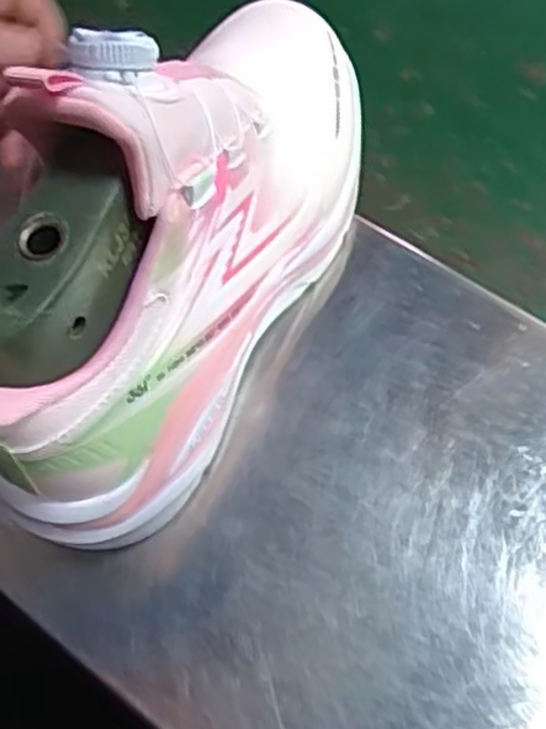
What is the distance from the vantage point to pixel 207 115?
30.7cm

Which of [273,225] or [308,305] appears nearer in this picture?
[273,225]

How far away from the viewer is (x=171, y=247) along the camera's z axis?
11.31 inches

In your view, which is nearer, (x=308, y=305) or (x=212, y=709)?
(x=212, y=709)

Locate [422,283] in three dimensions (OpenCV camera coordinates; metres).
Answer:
(0.069, -0.037, 0.382)

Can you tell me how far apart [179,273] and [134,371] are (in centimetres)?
3.8

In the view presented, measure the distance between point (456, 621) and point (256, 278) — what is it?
0.158 metres

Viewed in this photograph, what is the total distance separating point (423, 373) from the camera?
362 mm

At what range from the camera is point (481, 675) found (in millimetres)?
305

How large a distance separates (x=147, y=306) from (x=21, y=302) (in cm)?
4.8

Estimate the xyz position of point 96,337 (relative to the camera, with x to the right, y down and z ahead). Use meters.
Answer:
(-0.059, -0.009, 0.277)

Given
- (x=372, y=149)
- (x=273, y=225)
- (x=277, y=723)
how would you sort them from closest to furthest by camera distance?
(x=277, y=723) → (x=273, y=225) → (x=372, y=149)

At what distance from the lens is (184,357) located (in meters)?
0.308

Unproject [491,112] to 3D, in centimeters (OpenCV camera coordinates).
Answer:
(11.7, -13.4, 44.9)

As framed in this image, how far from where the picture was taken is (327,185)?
0.371m

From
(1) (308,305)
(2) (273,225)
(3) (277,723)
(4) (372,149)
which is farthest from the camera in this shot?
(4) (372,149)

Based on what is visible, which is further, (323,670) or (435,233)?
(435,233)

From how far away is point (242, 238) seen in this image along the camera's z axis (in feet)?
1.086

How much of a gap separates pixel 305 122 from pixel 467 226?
111 mm

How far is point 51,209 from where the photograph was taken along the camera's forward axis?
264mm

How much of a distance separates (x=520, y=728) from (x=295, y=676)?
0.280 ft

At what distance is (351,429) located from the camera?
1.159ft

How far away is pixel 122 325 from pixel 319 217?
0.123 m
